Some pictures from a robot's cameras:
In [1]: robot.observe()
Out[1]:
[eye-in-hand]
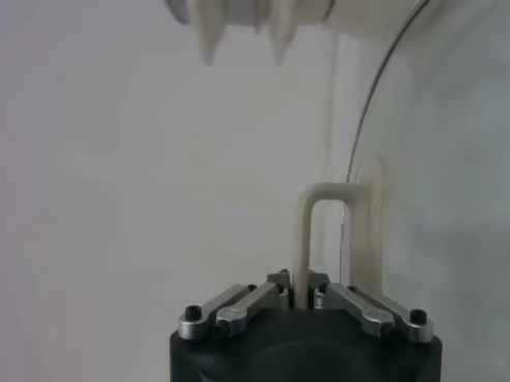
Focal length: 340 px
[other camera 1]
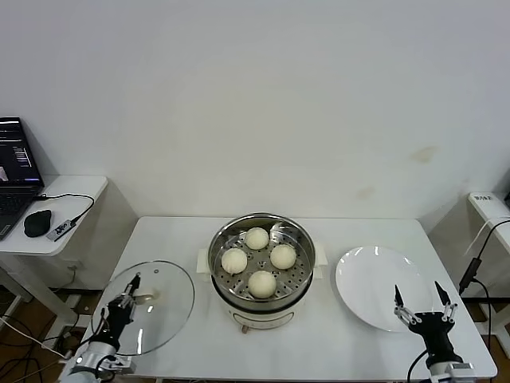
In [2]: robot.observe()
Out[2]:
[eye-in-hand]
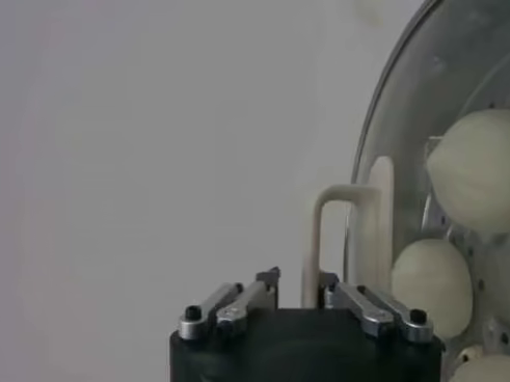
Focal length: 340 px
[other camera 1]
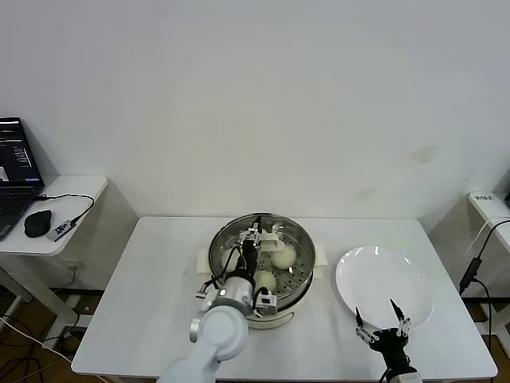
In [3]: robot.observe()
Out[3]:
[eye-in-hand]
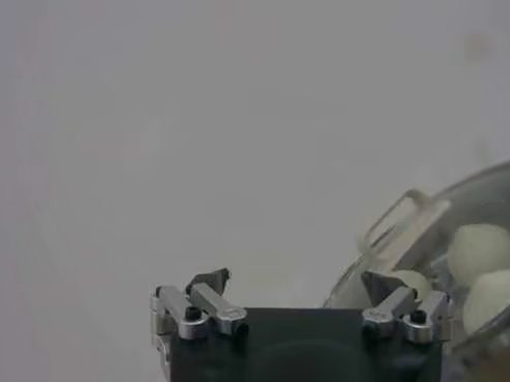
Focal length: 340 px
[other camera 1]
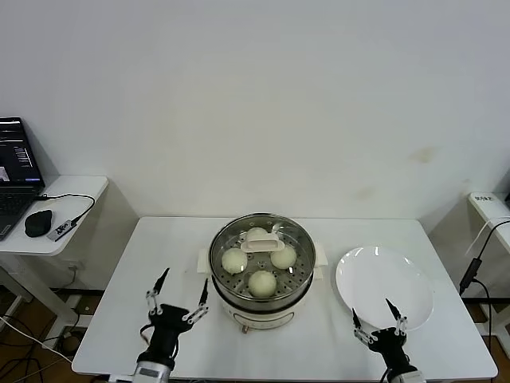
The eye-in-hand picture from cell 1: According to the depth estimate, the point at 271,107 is 23.2 inches from the camera.
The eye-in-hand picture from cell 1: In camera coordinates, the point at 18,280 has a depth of 23.5 inches.
